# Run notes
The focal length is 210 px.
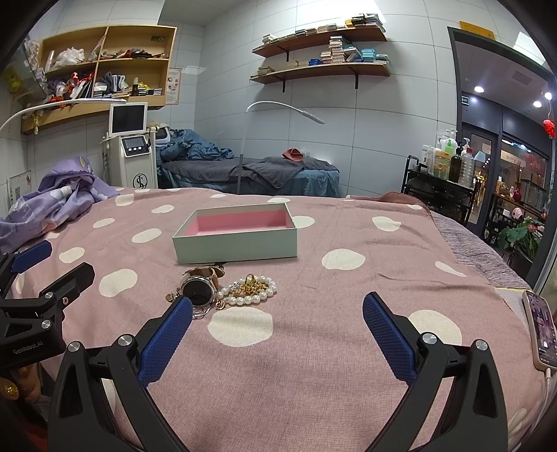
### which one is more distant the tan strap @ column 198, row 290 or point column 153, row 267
Point column 153, row 267 is further away.

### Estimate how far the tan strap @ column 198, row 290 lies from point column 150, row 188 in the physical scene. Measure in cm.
Around 160.3 centimetres.

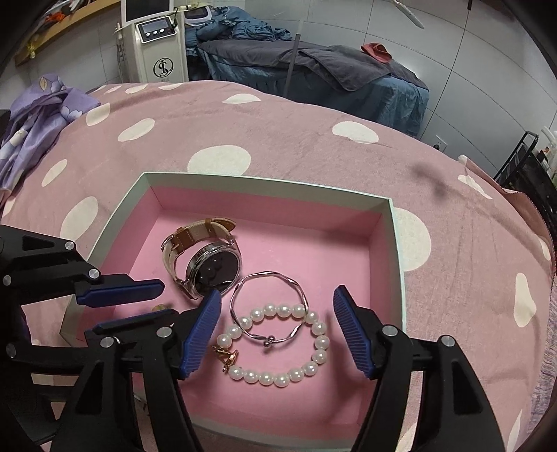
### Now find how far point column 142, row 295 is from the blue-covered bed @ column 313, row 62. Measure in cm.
Around 77.7 centimetres.

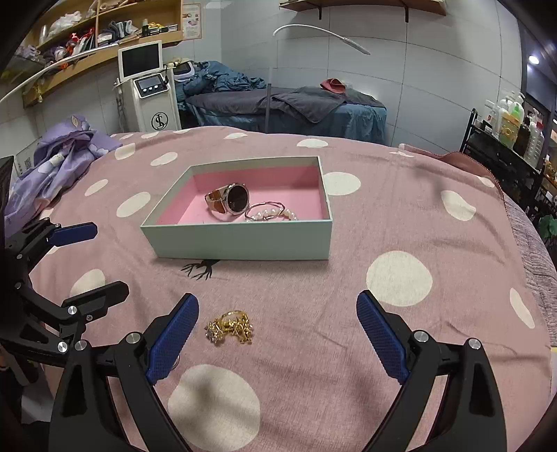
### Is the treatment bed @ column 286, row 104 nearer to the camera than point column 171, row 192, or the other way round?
That's point column 171, row 192.

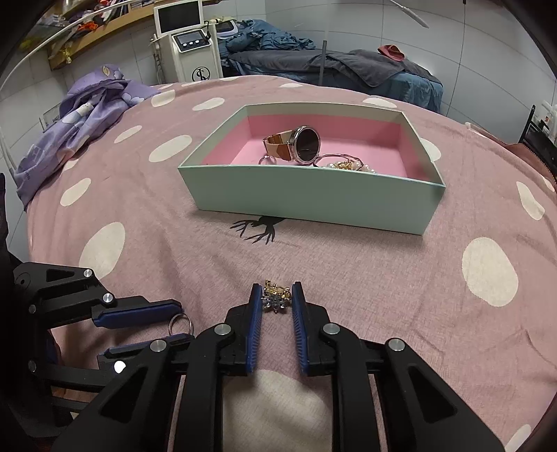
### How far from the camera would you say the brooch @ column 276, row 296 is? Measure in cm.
It's roughly 12.0 centimetres from the lens.

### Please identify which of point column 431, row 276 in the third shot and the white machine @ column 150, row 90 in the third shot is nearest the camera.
Point column 431, row 276 in the third shot sits closer.

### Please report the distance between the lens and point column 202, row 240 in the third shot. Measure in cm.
Around 20.0 centimetres.

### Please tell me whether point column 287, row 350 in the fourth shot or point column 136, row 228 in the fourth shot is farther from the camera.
Point column 136, row 228 in the fourth shot lies farther out.

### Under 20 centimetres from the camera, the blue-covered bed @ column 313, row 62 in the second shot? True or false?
False.

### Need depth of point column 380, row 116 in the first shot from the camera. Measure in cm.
Point column 380, row 116 in the first shot sits about 117.1 centimetres away.

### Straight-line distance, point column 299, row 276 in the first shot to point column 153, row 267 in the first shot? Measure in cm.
Just about 22.8 centimetres.

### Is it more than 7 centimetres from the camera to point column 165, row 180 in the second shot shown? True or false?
True.

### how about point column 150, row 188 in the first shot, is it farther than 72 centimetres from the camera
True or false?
True.

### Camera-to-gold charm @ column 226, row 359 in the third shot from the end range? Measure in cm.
It's roughly 11.3 centimetres from the lens.

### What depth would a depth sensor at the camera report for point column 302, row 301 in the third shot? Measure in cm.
17.3 centimetres from the camera.

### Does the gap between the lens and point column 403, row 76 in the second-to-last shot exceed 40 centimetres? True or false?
True.

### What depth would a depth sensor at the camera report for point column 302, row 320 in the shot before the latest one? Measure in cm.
15.9 centimetres.

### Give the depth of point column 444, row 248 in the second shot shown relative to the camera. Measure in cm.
Roughly 15.7 centimetres from the viewpoint.

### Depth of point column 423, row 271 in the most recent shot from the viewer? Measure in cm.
It's about 12.0 centimetres away.

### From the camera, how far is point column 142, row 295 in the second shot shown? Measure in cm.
I'd estimate 10.6 centimetres.

